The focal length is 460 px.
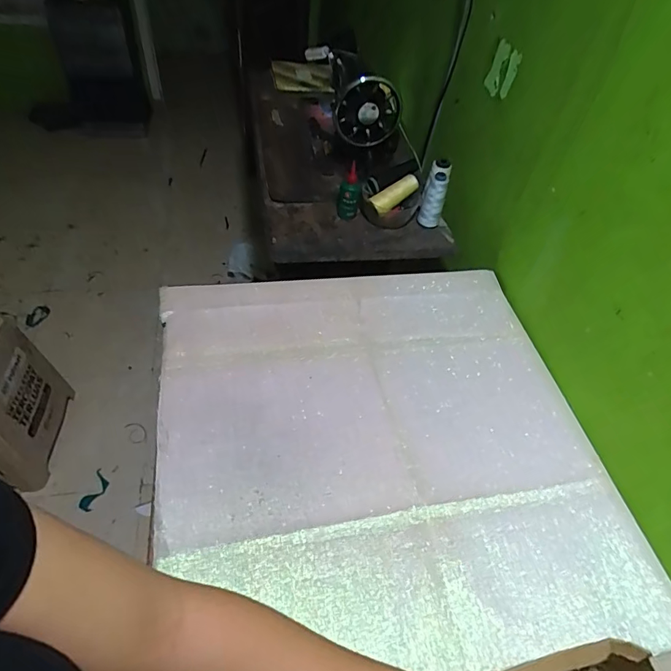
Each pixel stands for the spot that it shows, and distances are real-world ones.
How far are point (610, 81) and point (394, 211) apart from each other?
1.446 feet

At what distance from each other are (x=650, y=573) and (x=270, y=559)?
46.0cm

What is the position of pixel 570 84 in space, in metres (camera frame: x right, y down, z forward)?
(0.366, -0.390, 0.714)

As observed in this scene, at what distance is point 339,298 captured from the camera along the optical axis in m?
0.806

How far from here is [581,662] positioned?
0.401 m

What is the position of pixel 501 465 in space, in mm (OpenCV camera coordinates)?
(230, 180, 637)

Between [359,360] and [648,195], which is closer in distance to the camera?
[648,195]

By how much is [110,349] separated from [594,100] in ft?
5.286

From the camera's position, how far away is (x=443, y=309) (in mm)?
815

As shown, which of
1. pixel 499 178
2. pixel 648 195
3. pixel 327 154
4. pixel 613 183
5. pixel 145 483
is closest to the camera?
pixel 648 195

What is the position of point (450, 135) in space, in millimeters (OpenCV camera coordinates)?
(277, -482, 1104)

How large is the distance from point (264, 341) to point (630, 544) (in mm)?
577

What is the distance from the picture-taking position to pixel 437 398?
70.7 centimetres

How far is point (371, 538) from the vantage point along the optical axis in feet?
1.815

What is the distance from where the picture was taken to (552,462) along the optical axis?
649 mm

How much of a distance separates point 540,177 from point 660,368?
0.390m

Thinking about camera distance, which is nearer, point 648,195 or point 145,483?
point 648,195

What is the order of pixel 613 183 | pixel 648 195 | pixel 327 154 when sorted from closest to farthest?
1. pixel 648 195
2. pixel 613 183
3. pixel 327 154

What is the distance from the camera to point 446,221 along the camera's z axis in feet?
3.386

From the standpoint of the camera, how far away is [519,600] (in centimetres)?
52.8

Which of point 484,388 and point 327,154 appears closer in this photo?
point 484,388

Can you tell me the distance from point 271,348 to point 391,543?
0.341m

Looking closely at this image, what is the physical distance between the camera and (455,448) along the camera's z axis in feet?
2.122
